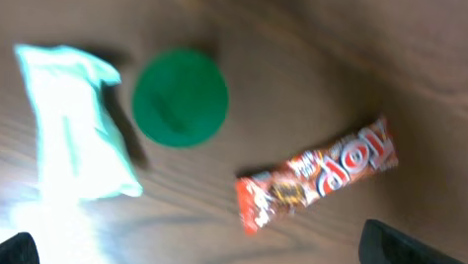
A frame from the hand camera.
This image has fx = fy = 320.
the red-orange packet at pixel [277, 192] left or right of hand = Right
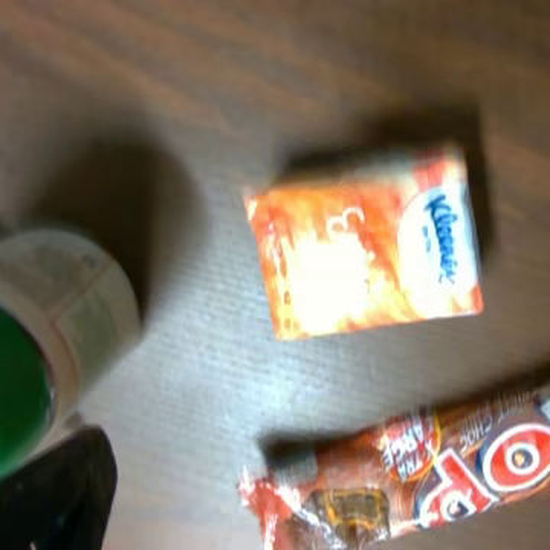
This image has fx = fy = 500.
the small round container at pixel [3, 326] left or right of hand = Left
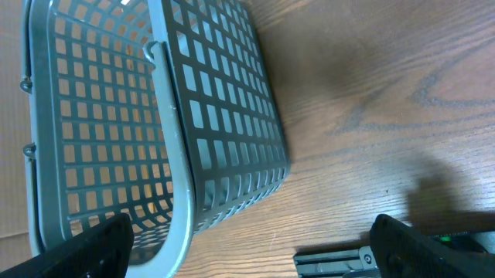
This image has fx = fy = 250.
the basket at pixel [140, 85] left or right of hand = Left
